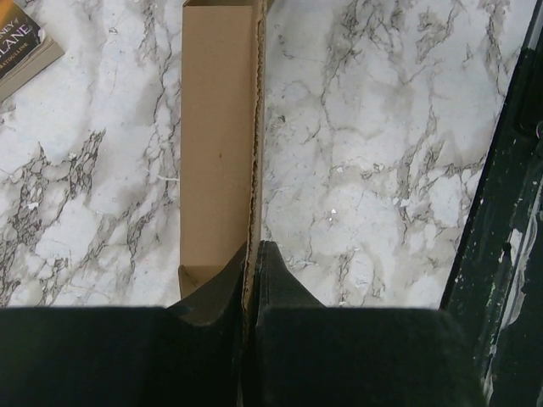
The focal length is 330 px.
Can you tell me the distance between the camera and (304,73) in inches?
13.82

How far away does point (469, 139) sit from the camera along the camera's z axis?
371 mm

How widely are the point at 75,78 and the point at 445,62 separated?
15.58 inches

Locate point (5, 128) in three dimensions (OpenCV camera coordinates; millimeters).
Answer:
(-245, -73, 300)

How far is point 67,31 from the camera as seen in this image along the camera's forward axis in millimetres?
319

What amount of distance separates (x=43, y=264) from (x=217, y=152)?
0.22 metres

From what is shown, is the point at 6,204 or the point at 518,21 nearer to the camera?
the point at 6,204

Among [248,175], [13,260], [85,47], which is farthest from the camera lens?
[85,47]

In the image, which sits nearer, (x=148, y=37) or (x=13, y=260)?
(x=13, y=260)

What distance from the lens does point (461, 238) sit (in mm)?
355

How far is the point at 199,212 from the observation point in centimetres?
18.2

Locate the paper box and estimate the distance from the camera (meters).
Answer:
(216,127), 0.181 meters

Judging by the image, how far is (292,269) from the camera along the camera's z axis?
1.059 feet

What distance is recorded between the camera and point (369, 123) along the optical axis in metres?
0.35

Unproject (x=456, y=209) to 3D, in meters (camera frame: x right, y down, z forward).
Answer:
(0.197, 0.002, 0.358)

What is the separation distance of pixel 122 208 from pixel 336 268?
0.21m

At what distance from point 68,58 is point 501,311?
1.668 ft

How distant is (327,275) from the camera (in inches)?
12.89
